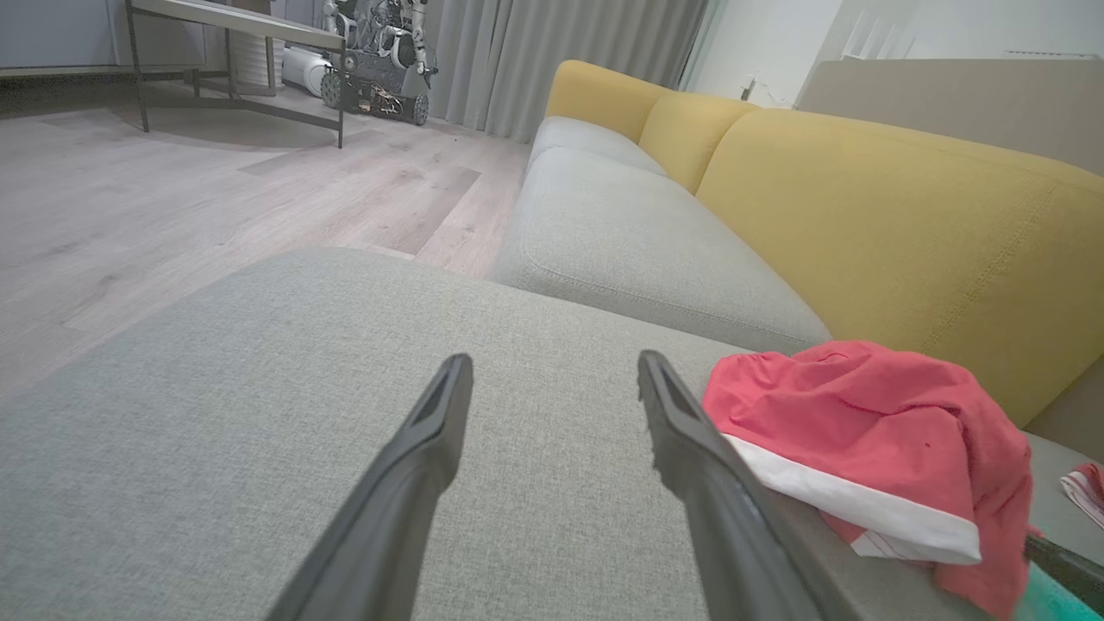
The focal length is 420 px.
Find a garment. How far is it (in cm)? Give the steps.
Position in the image: (868, 429)
Opposite edges: (843, 536), (925, 356)
Span in pixels = √((925 − 843)² + (536 − 356)²) = 198 px
Physical span ≈ 11.4 cm
Distance = focal length × physical span / span in pixels = 420 × 11.4 / 198 = 24.2 cm
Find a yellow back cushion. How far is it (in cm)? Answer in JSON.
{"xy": [929, 234], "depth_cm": 61.1}
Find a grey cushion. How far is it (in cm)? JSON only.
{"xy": [618, 247], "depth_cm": 67.0}
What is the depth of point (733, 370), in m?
0.337
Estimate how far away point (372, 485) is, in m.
0.068
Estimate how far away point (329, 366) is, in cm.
26.6
